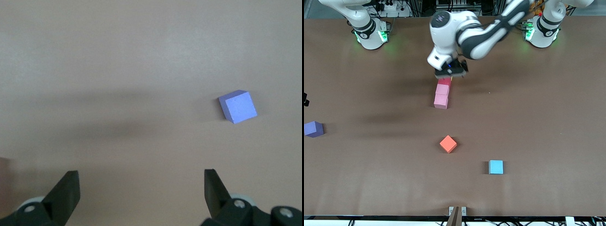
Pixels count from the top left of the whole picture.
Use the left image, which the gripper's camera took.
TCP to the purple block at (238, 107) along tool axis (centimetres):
33
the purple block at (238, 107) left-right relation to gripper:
right
